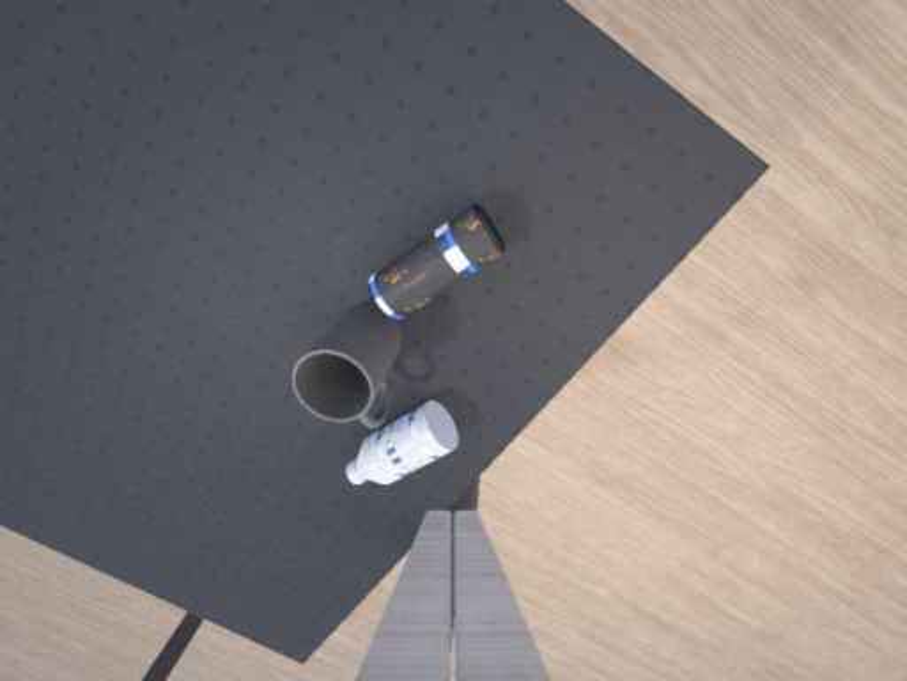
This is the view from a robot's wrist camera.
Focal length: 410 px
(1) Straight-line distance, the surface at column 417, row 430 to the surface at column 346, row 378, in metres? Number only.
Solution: 0.097
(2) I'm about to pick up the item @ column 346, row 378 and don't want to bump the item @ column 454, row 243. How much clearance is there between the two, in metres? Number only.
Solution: 0.018
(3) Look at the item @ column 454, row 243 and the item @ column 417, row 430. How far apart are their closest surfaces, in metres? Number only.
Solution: 0.109
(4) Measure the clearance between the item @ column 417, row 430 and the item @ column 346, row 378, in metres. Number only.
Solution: 0.028
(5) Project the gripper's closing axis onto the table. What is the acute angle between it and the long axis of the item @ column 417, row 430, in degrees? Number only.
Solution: 37
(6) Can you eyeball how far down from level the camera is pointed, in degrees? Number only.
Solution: 63
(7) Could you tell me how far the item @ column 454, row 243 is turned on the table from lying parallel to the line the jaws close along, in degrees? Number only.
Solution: 35
